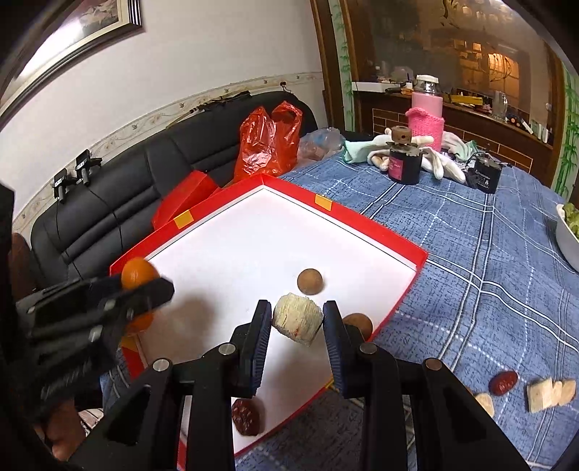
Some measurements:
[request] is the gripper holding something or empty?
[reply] Holding
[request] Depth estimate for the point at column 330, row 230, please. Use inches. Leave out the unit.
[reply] 10.0
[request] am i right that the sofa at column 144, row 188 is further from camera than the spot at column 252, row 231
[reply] yes
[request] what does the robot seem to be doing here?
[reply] It seems to be picking up or placing small food-like pieces at the red-rimmed white tray.
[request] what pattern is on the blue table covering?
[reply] It has pale, broken stitch-like lines running across the blue.
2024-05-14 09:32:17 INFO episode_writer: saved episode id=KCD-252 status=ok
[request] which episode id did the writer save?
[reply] The saved episode id is KCD-252.
